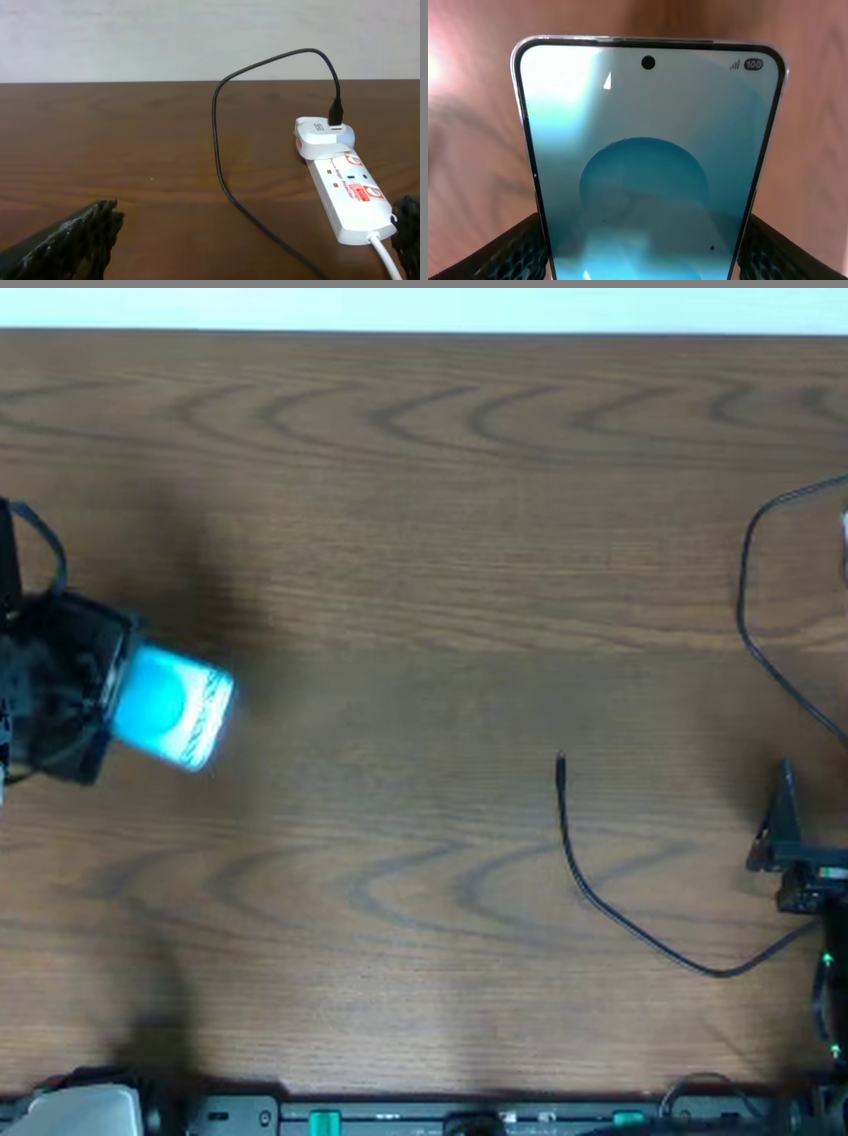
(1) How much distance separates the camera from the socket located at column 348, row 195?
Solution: 29.8 centimeters
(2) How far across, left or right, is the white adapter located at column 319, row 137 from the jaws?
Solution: 8.3 centimeters right
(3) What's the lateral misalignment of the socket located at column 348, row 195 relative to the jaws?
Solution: 10.3 centimeters right
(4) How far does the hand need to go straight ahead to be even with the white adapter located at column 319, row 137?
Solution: 23.2 centimeters
